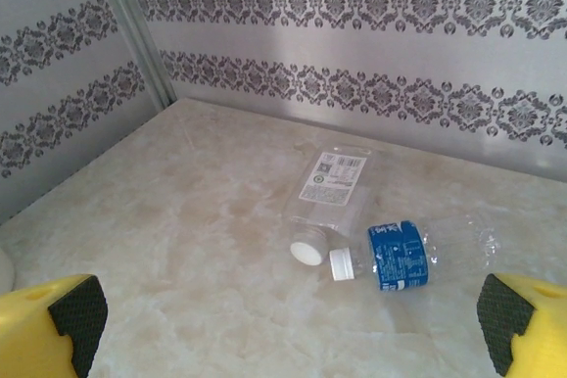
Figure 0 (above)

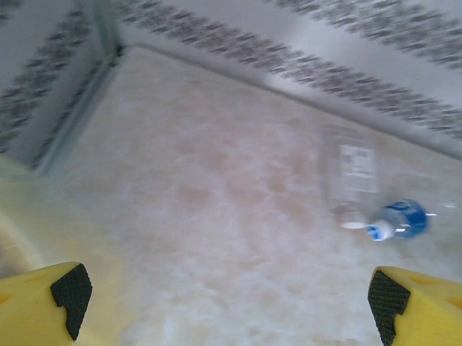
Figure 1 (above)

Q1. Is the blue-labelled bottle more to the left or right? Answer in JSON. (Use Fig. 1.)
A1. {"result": "right"}

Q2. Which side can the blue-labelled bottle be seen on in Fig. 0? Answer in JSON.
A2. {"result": "right"}

